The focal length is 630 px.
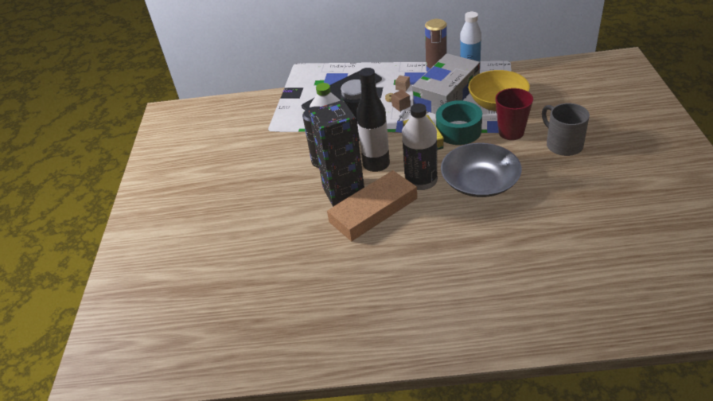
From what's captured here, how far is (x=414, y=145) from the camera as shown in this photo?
1219mm

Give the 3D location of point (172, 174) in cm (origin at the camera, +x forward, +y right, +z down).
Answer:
(141.5, -41.5, -5.8)

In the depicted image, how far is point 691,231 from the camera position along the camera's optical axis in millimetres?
1145

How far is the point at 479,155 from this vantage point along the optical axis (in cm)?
133.1

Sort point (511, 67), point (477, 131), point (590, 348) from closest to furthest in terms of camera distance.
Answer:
1. point (590, 348)
2. point (477, 131)
3. point (511, 67)

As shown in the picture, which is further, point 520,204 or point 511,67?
point 511,67

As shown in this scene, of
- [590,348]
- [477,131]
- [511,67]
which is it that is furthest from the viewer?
[511,67]

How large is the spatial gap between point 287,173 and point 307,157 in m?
0.065

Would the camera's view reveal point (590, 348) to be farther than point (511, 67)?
No

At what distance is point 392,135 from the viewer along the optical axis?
143.8cm

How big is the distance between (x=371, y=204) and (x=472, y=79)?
459mm

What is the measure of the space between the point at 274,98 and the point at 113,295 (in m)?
0.659

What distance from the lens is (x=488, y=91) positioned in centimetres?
150.9

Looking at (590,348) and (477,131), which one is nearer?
(590,348)

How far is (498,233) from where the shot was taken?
1.188m

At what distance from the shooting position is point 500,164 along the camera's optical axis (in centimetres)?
131.1

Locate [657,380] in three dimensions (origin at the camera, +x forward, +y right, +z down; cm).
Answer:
(178.0, 85.3, 51.1)

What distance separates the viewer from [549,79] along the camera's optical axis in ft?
5.051

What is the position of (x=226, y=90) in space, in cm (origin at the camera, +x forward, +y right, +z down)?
(195.5, -40.5, -34.3)

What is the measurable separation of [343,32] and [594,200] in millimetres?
936

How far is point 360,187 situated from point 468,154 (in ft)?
0.805

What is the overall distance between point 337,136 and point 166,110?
0.636m

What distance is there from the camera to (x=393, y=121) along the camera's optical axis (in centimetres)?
147.6
